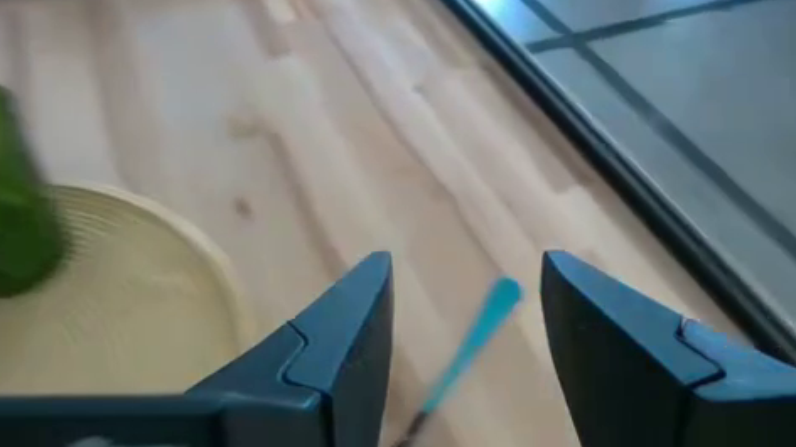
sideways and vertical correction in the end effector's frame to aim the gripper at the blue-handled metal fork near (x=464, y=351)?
right: 1.2 centimeters, down: 16.4 centimeters
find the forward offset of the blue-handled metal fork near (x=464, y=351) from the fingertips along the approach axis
19.4 centimeters
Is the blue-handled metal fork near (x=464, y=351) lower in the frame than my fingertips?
yes
